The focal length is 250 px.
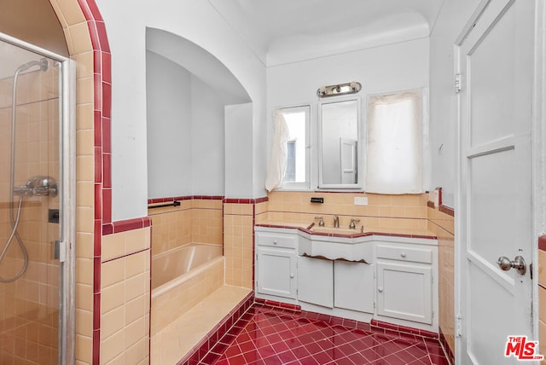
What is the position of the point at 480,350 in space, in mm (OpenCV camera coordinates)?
(1100, 887, 1332)

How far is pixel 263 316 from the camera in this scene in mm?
2436

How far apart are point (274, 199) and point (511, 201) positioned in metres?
2.24

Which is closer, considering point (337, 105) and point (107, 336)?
point (107, 336)

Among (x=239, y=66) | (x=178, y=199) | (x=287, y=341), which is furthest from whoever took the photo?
(x=178, y=199)

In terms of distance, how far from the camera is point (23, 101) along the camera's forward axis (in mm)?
1181

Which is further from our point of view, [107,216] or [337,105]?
[337,105]

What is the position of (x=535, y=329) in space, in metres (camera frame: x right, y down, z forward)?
(0.93, 0.52, 0.89)

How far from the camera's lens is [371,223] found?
2.65m

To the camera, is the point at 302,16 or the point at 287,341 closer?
the point at 287,341

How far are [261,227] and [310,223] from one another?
569mm

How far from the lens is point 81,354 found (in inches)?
47.6

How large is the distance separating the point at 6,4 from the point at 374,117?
2.74 m

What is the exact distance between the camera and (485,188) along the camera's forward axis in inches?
50.2

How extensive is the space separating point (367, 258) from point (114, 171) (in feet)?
6.82

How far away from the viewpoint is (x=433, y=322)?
2.09m

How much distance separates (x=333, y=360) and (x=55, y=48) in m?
2.55

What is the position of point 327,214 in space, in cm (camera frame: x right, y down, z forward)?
(61, 36, 282)

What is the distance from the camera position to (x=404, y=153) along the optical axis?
8.16 feet

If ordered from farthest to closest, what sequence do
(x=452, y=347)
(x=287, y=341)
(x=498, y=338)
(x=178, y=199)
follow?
(x=178, y=199) > (x=287, y=341) > (x=452, y=347) > (x=498, y=338)

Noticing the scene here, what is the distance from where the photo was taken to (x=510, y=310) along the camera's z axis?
1.05 m

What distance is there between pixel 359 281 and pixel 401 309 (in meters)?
0.39

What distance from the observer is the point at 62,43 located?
1229 millimetres
